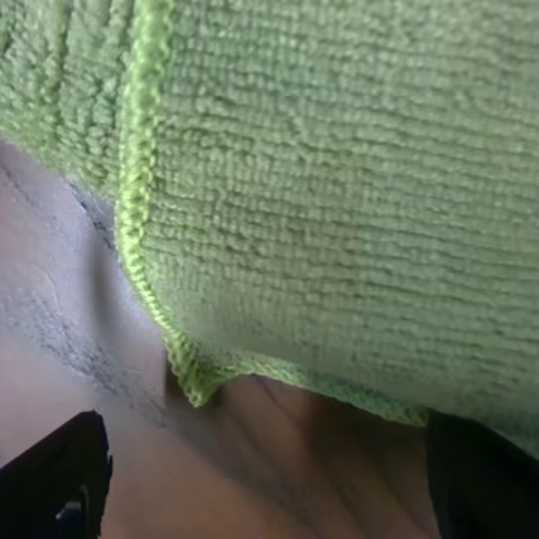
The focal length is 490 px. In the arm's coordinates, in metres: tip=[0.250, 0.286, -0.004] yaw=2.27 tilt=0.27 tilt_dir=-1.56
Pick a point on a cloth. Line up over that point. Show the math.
Cloth: pixel (533, 255)
Where the gripper would land: (266, 418)
Gap right in the image: about 0.042 m
Gap up in the image: about 0.042 m
Image right, in the arm's axes = (cos(yaw), sin(yaw)) = (cos(2.27), sin(2.27)) = (-0.644, 0.765)
Image up, in the arm's axes = (-sin(yaw), cos(yaw)) = (-0.765, -0.644)
Move = gap right * image right + gap up * image up = 0.042 * (-0.644, 0.765) + 0.042 * (-0.765, -0.644) = (-0.059, 0.005) m
New position = tip + move = (0.250, 0.286) + (-0.059, 0.005) = (0.191, 0.291) m
Length of the move = sqrt((-0.059)^2 + 0.005^2) = 0.059 m
Lined up before moving (within 0.02 m)? 0.059 >= 0.02, so no
